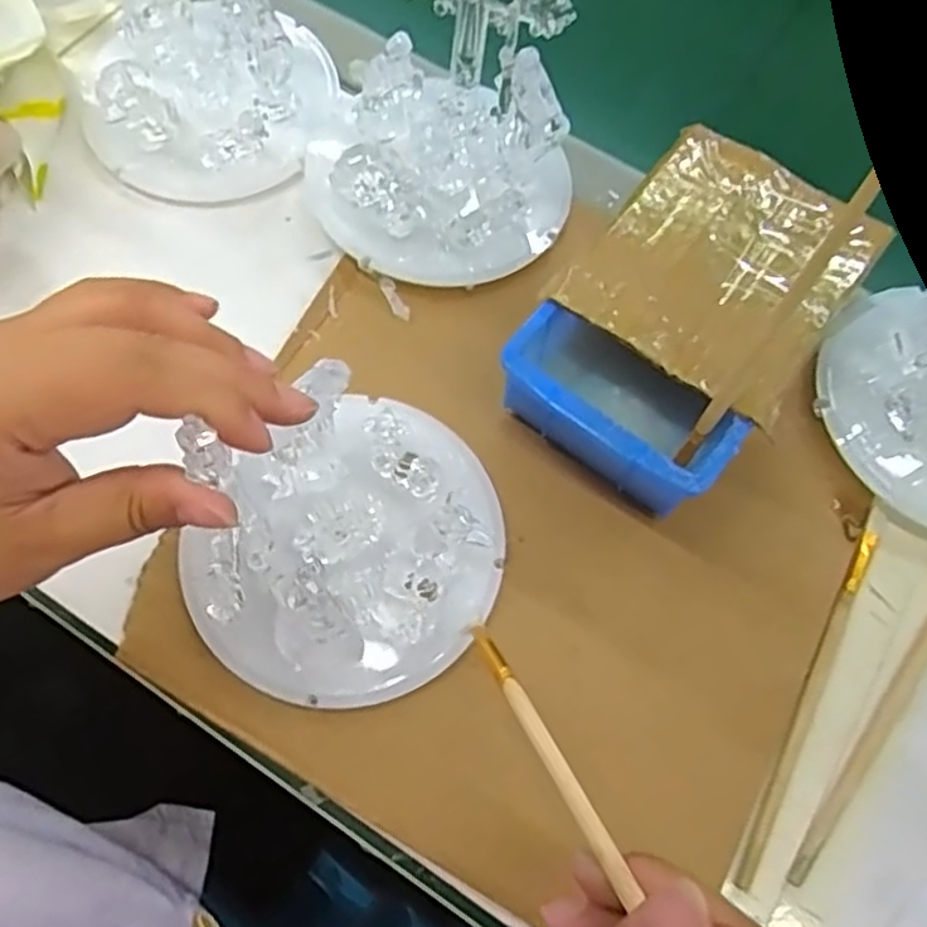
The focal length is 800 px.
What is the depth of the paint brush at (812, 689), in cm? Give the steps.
Opposite edges: (873, 530), (737, 888)
Physical size across the line of sight ≈ 15.3 cm
Size in the image = √((873 - 737)² + (888 - 530)²) = 383 px
Distance = focal length · physical size / size in the image = 800 · 15.3 / 383 = 32.0 cm
